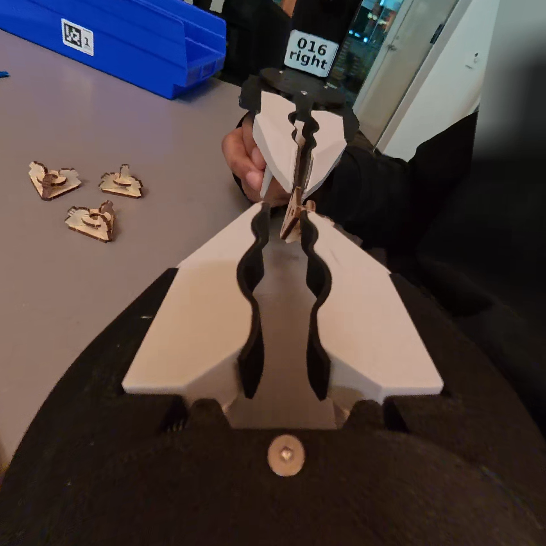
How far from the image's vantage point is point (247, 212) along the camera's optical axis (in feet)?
0.407

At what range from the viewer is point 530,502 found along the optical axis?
5.0 cm

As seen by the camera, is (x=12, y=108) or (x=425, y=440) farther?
(x=12, y=108)

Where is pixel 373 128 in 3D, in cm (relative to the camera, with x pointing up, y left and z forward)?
(160.0, -111.0, 323.7)

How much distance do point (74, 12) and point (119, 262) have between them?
390 millimetres

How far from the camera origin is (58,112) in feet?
1.049

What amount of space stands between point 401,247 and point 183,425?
0.415 meters

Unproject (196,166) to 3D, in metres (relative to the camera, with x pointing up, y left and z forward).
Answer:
(0.119, 0.082, 0.339)

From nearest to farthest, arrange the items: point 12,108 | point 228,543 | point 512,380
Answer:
point 228,543, point 512,380, point 12,108

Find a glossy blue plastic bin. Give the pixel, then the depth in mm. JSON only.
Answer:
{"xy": [79, 15], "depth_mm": 382}

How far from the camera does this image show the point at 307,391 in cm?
19.7

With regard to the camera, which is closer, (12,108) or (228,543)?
(228,543)

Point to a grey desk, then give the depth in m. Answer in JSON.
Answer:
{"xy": [38, 292], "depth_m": 0.185}

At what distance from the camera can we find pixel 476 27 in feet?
6.868

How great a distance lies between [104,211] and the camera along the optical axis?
22.8 centimetres

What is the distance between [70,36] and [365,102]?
3.636m

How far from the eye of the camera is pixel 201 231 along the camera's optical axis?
0.873 ft

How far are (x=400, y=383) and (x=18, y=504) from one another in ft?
0.220

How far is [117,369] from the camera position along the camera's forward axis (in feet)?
0.235
